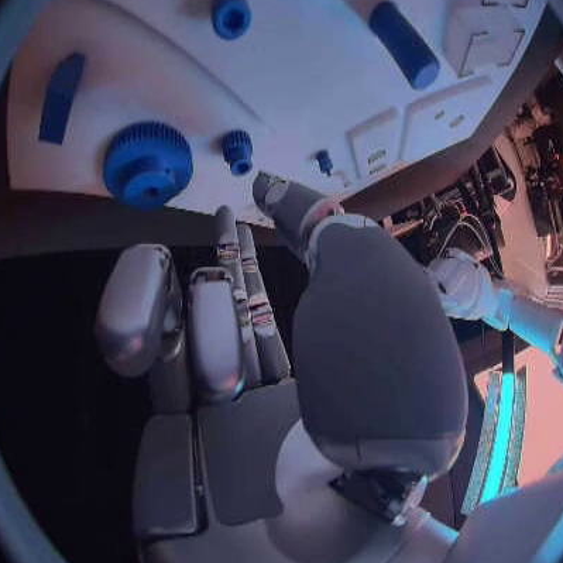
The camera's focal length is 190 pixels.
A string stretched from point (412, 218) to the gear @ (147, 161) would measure 177.6 cm.
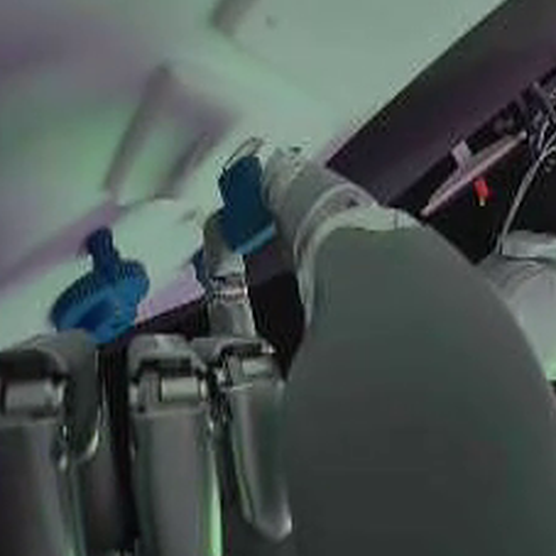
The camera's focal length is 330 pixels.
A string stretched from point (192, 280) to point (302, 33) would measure 21.5 cm.
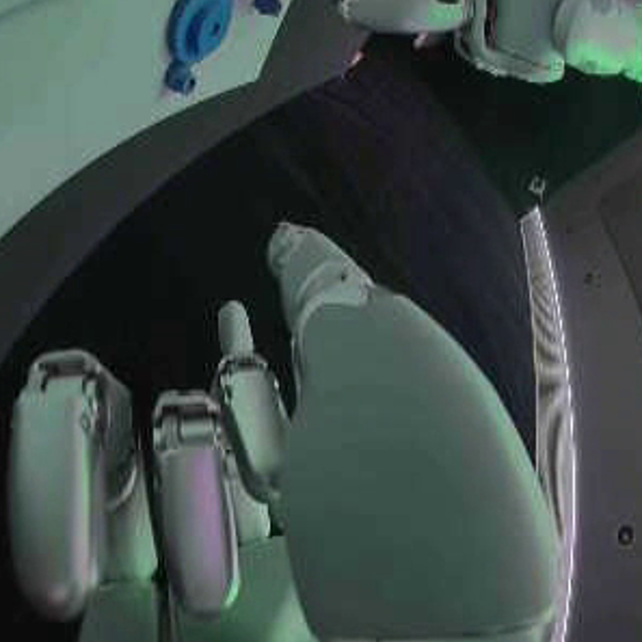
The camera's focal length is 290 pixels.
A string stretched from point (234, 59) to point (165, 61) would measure 10.7 cm.
